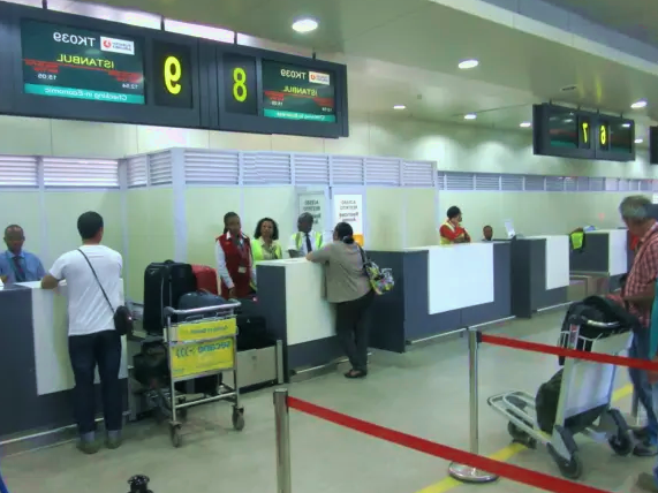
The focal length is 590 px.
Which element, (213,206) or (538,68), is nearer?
(538,68)

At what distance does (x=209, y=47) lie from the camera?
4.69 meters

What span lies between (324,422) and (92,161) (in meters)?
6.08

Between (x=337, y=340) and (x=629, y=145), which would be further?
(x=629, y=145)

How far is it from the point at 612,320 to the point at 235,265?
4.26 m

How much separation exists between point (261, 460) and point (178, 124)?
101 inches

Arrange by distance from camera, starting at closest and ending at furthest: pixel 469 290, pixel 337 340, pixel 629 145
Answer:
pixel 337 340 < pixel 469 290 < pixel 629 145

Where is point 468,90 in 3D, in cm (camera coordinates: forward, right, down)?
(964, 228, -256)

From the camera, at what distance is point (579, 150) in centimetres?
881

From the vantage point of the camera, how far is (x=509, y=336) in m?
7.64

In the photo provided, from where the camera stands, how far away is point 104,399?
4.43m

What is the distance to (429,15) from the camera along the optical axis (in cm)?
497

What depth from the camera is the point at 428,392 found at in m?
5.51

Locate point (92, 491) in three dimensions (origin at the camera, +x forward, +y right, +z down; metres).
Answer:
(3.67, -1.48, 1.53)

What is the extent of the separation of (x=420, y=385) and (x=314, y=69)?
10.4 ft

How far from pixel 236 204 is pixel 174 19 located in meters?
4.04

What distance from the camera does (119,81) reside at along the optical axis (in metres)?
4.21

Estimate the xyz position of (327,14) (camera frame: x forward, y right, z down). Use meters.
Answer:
(4.94, -0.01, -1.94)

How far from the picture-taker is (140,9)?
4.76 m

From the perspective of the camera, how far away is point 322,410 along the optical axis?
258 cm

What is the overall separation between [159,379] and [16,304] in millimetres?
1194

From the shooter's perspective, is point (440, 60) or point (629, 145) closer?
point (440, 60)

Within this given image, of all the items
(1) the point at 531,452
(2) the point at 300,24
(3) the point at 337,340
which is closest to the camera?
(1) the point at 531,452
